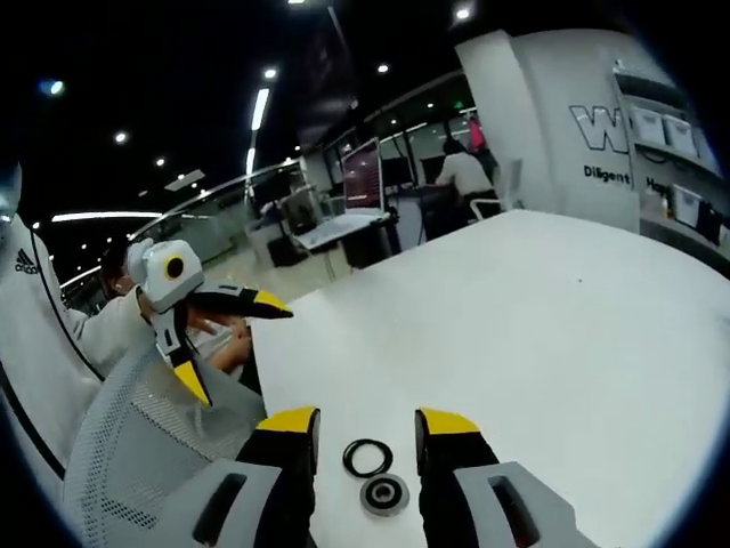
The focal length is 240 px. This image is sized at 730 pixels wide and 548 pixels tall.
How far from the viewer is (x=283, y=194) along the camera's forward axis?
300.6cm

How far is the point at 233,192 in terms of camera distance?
4.228 m

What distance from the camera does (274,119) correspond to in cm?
295.1

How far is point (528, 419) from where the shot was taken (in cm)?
18.5

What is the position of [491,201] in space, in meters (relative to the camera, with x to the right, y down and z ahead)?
(0.971, -0.705, 1.642)

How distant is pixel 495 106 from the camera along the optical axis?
150.8 centimetres

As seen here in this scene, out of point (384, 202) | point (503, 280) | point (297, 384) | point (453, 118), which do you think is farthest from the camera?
point (453, 118)

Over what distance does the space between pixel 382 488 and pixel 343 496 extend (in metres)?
0.045

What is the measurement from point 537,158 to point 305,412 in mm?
2287

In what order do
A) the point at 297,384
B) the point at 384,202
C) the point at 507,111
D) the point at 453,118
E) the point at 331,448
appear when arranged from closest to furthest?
the point at 331,448 < the point at 297,384 < the point at 384,202 < the point at 507,111 < the point at 453,118

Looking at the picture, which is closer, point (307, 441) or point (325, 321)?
point (307, 441)

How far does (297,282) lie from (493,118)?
2780mm

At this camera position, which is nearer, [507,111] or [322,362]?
[322,362]

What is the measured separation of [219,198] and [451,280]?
5273 mm

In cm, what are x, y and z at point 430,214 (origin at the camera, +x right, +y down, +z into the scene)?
(54.8, -67.3, 200.1)

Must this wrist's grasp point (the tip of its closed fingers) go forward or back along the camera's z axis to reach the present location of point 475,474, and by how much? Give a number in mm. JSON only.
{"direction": "back", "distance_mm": 77}

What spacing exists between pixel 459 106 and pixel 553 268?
3.424 m

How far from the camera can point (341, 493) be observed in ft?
0.556

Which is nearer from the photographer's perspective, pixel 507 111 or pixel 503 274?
pixel 503 274

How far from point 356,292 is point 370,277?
0.077 meters

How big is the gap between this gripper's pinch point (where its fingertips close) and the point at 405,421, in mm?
141

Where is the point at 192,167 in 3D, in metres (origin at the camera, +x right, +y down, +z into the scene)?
(-3.125, -2.193, 3.023)

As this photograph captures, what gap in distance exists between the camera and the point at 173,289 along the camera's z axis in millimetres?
199

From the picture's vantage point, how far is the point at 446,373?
0.281 metres

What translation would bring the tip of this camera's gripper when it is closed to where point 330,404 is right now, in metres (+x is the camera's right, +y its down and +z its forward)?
(-0.052, 0.082, 0.153)

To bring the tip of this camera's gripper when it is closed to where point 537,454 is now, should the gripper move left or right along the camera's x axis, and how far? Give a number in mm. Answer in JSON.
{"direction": "right", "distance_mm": 158}

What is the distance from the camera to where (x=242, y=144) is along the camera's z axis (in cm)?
328.1
